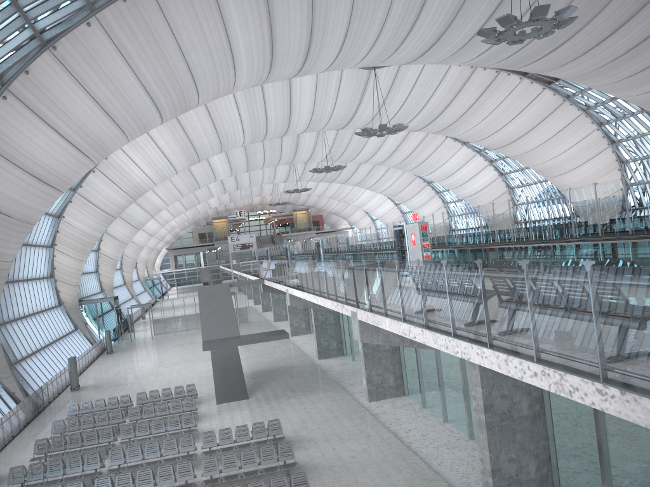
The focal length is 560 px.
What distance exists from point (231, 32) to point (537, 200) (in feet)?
52.6

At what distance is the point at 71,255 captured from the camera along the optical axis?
4299cm

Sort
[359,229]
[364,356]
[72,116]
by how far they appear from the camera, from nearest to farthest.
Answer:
[364,356] → [72,116] → [359,229]

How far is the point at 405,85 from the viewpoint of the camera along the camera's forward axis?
44.9m

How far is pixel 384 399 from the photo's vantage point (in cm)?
2291

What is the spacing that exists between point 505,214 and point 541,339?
1268 centimetres

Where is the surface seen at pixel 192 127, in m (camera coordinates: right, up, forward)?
(-9.90, 8.67, 41.89)

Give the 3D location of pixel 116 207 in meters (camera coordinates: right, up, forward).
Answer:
(-16.40, 2.87, 44.28)

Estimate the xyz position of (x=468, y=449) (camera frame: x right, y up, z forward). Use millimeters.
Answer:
(4279, -6130, 16752)

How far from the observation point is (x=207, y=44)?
25211 mm

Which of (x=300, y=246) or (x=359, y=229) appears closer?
(x=359, y=229)

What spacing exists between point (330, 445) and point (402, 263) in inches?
429

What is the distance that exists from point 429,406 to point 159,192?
1838 inches

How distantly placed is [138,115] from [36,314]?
57.9ft

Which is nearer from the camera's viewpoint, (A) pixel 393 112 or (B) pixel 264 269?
(B) pixel 264 269

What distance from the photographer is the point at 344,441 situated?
18337 mm

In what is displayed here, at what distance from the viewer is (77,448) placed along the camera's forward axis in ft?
68.5

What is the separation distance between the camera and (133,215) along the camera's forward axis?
6059 centimetres

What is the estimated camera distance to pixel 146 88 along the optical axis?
83.8ft

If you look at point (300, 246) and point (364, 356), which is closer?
point (364, 356)

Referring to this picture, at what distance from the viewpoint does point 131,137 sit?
96.0 feet

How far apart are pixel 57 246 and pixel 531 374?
1648 inches

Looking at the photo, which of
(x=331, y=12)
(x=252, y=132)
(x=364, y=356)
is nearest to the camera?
(x=364, y=356)
